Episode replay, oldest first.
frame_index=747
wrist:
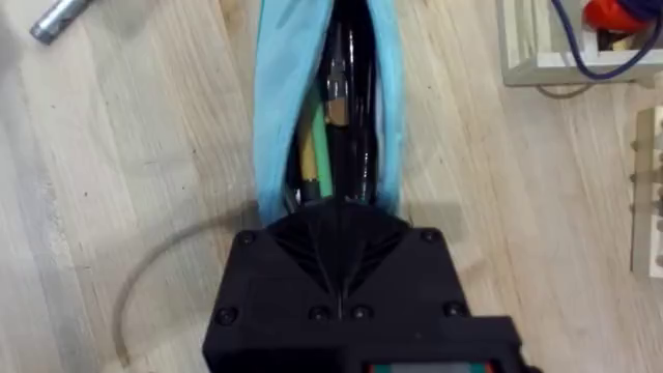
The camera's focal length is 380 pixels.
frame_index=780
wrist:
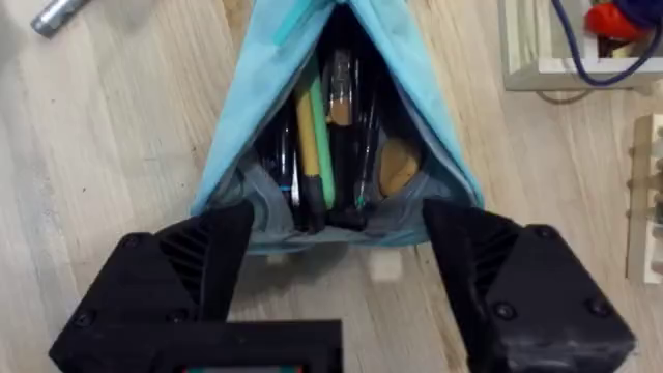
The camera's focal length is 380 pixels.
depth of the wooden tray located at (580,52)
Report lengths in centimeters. 25.0
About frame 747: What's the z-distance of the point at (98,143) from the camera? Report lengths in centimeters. 25.3
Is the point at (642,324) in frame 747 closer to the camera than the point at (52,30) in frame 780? no
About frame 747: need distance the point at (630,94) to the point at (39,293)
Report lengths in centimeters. 44.7
